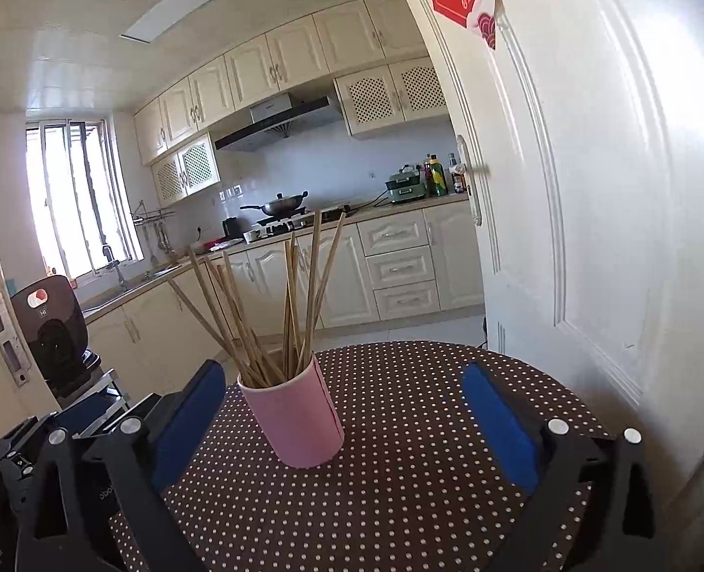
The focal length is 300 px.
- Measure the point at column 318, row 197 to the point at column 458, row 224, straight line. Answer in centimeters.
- ~111.2 centimeters
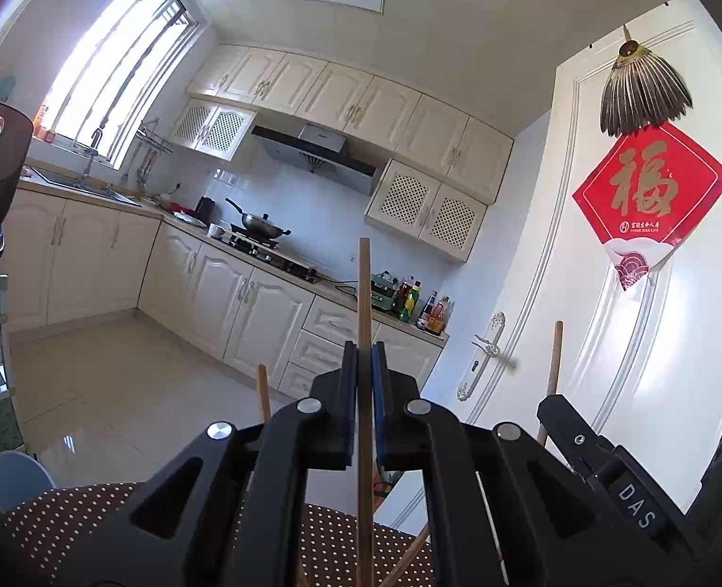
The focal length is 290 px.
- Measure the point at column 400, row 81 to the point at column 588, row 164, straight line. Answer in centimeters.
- ~165.1 centimeters
